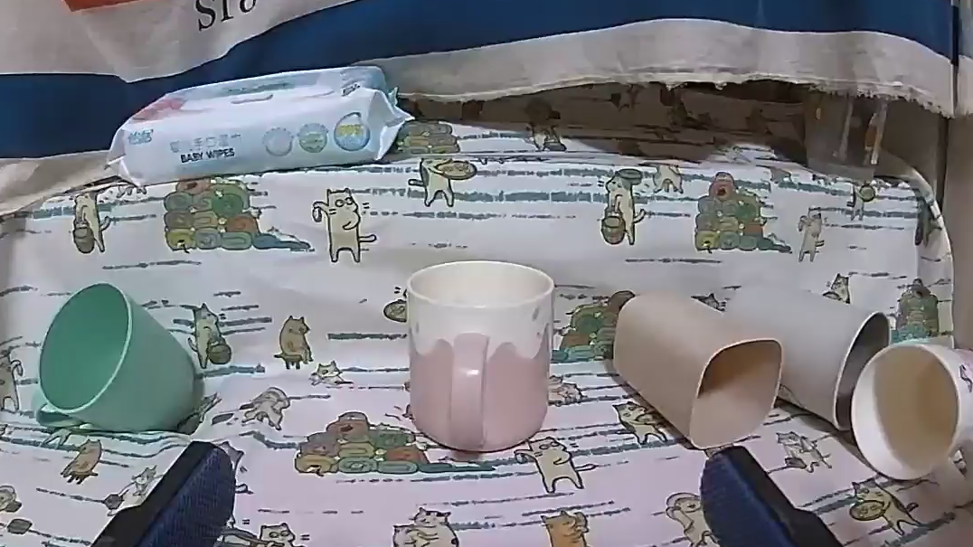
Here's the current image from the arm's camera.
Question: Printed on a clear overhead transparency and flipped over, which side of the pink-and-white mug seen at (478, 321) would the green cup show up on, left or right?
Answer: Right

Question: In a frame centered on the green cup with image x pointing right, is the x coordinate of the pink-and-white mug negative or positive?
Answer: Positive

